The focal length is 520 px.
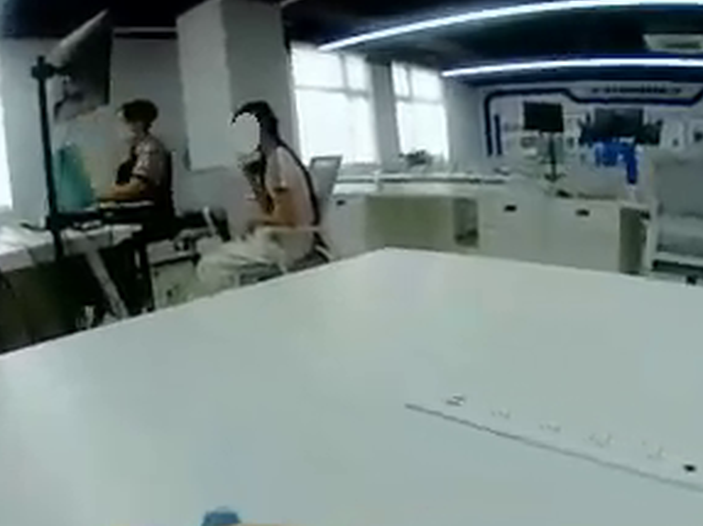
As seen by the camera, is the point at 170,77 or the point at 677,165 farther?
the point at 170,77

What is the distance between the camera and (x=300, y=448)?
34.4 centimetres

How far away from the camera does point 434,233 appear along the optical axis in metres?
3.474

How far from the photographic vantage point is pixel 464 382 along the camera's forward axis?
1.464 feet

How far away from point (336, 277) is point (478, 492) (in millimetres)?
637

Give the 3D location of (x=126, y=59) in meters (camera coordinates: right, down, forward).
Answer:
(-2.061, -2.006, 4.317)

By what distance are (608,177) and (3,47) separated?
4.644 meters

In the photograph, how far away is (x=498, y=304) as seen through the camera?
2.264 feet

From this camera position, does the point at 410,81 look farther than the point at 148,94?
Yes

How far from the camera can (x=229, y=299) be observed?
30.53 inches

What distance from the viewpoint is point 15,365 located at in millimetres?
497

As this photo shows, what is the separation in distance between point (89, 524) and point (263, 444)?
14.0cm

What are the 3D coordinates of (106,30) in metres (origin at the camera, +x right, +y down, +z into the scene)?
(-0.774, -0.802, 1.452)

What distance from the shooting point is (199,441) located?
0.352m

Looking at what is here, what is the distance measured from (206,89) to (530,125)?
3.284m

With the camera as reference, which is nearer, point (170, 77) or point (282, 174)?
point (282, 174)

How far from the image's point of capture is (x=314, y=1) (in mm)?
4536

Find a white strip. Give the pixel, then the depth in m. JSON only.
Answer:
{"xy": [576, 439], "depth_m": 0.337}
